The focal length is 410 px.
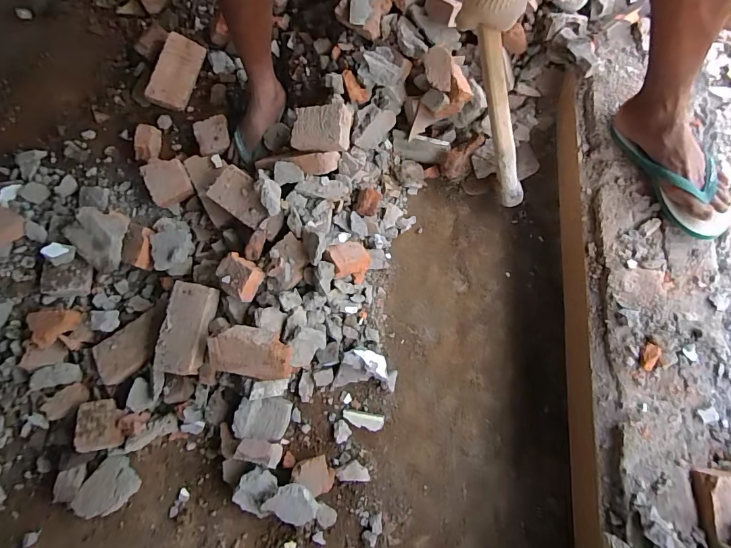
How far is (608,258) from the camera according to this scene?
699 millimetres

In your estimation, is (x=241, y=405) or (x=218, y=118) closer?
(x=241, y=405)

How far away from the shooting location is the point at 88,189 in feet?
3.107

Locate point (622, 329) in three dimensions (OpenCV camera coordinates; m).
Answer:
(0.423, 0.090, 0.666)

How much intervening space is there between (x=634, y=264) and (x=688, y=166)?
0.179m

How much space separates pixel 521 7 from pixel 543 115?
1.248 feet

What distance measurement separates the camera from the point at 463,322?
88.7 cm

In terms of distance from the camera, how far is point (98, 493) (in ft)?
2.637

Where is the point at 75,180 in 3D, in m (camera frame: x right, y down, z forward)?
(-0.669, -0.219, 0.951)

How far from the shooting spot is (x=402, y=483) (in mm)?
816

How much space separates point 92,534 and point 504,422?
0.806 meters

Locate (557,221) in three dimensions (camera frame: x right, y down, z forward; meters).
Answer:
(0.426, -0.118, 0.887)

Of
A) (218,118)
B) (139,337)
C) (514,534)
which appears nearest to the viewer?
(514,534)

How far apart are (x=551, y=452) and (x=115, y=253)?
95.6 cm

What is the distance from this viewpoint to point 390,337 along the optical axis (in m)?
0.883

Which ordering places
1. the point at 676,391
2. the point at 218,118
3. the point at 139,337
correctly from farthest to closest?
the point at 218,118
the point at 139,337
the point at 676,391

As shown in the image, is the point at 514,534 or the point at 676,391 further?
the point at 514,534

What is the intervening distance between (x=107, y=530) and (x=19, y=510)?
169 mm

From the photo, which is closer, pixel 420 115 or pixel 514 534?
pixel 514 534

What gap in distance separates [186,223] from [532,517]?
3.047ft

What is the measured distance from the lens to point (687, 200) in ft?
2.130

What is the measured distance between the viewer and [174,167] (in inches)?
36.14

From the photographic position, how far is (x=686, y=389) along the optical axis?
0.632 meters
